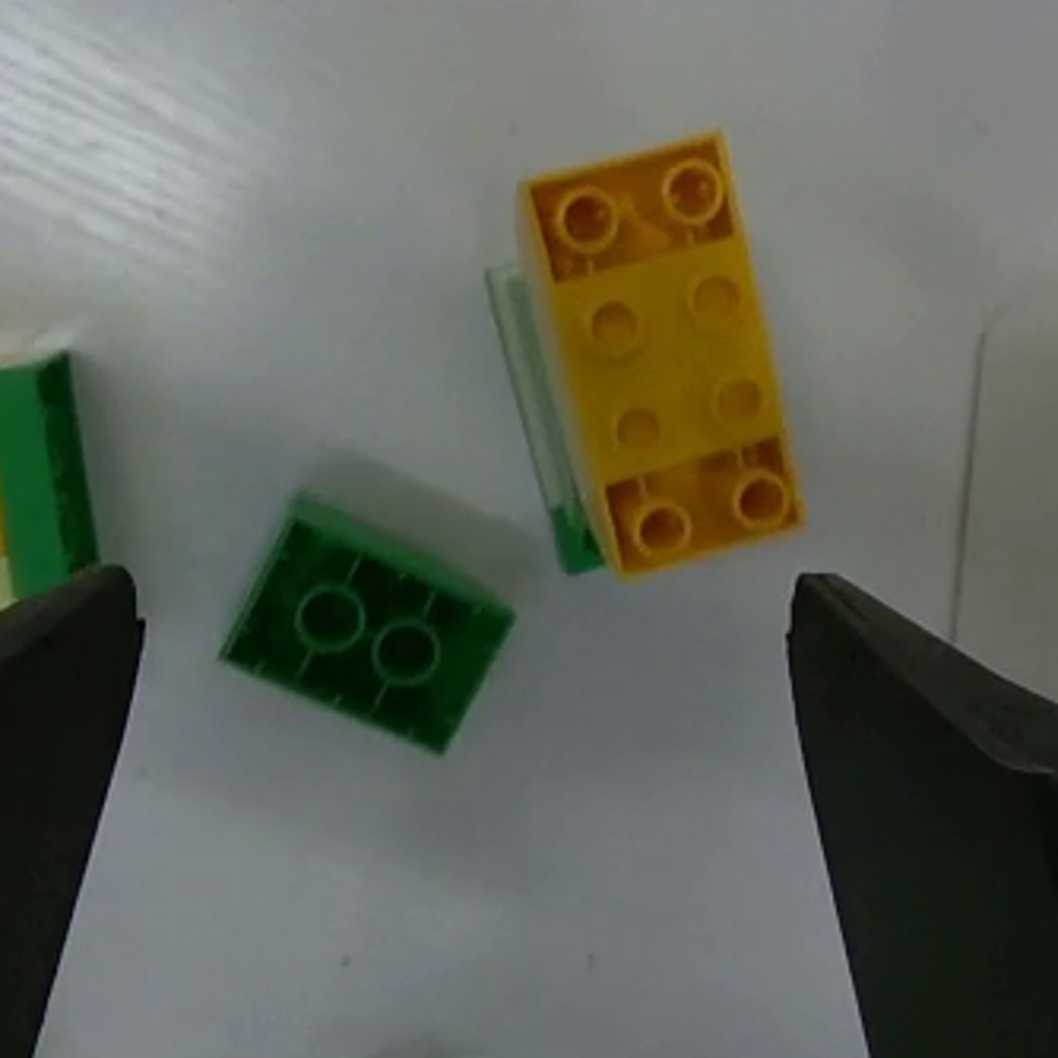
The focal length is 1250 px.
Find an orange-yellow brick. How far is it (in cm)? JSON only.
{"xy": [638, 258], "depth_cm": 18.8}
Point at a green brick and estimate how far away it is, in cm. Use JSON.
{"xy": [362, 622], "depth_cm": 23.5}
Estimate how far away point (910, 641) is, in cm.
11.7
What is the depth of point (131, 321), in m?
0.24
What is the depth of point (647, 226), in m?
0.19
